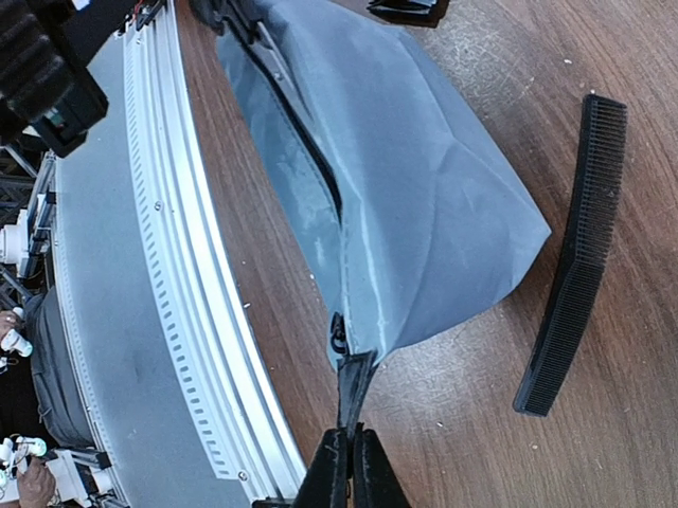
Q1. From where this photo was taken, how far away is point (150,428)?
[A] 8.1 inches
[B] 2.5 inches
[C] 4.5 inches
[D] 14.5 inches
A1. D

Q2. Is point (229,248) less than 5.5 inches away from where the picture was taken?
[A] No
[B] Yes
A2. A

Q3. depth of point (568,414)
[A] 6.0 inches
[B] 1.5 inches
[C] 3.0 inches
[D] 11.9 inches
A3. A

